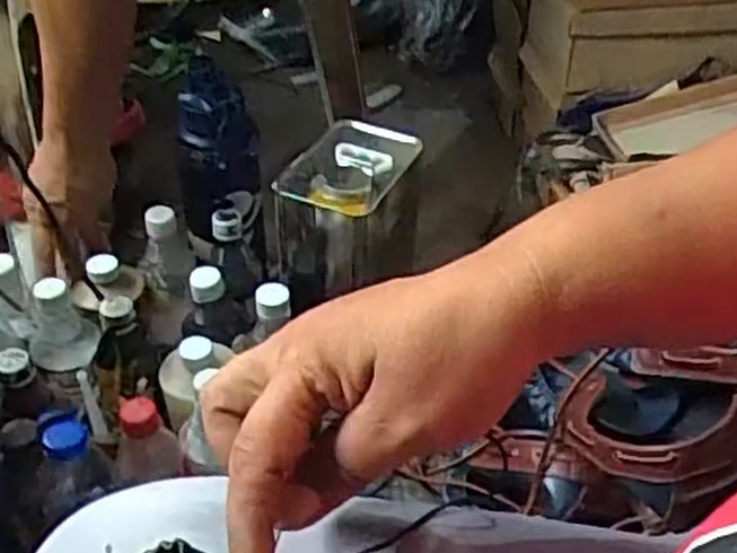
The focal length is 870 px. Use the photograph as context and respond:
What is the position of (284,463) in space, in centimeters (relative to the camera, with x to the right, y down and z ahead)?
(-2.6, 5.8, 27.3)

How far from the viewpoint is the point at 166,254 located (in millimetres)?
943

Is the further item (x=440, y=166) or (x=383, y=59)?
(x=383, y=59)

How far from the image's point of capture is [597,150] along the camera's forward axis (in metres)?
1.057

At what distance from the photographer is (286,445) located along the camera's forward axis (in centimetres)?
27.4

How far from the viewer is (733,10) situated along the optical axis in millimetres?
1031

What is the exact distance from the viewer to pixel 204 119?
912 mm

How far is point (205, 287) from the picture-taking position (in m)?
0.835

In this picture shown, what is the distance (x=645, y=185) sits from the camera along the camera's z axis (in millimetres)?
294

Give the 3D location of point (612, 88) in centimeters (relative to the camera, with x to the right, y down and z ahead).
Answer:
(30.2, -23.3, 107.1)

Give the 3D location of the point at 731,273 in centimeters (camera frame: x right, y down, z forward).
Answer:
(12.1, -0.1, 28.6)

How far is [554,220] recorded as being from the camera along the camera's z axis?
0.296m

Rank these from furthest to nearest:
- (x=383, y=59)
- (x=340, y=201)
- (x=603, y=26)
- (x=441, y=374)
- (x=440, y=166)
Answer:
(x=383, y=59), (x=440, y=166), (x=603, y=26), (x=340, y=201), (x=441, y=374)

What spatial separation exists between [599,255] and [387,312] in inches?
2.80

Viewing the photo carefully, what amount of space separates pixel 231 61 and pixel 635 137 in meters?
0.810

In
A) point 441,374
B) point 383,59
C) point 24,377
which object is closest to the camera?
point 441,374

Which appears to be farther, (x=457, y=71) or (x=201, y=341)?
(x=457, y=71)

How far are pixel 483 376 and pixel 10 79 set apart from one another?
85.0cm

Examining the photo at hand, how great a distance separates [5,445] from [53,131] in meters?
0.295

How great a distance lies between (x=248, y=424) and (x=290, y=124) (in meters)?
1.260

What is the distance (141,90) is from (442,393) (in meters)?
1.298

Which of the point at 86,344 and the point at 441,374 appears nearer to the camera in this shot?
the point at 441,374

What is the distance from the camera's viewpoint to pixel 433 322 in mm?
272
